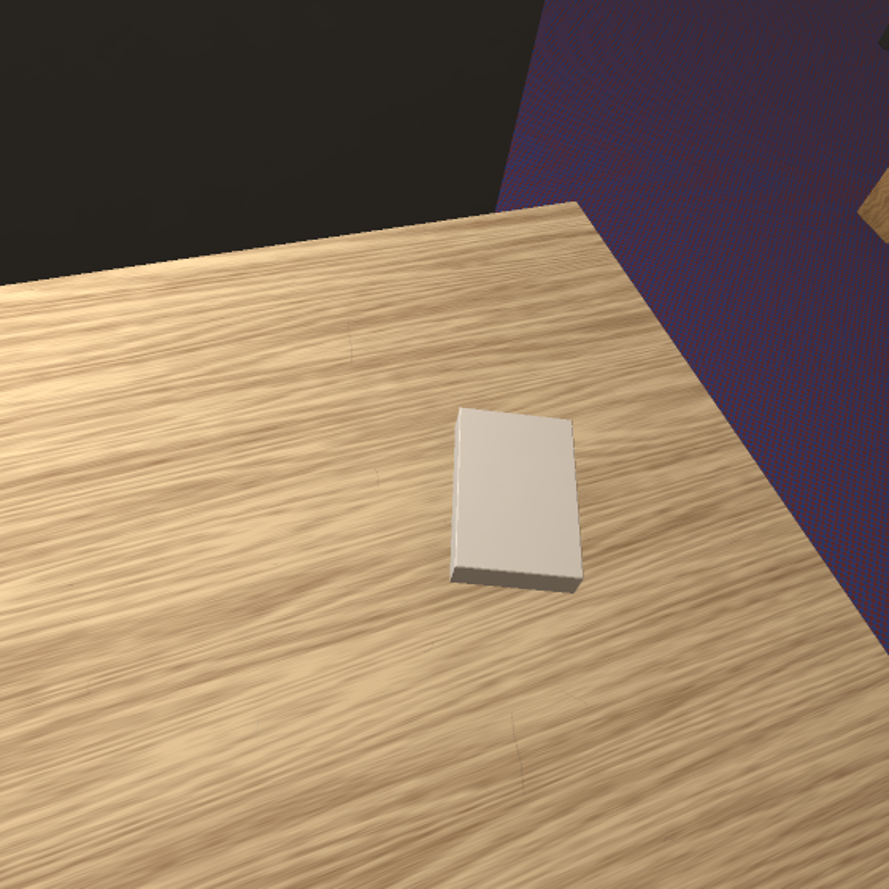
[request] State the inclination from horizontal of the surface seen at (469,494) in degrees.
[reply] 0 degrees
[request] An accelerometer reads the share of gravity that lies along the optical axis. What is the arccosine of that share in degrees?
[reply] 35 degrees
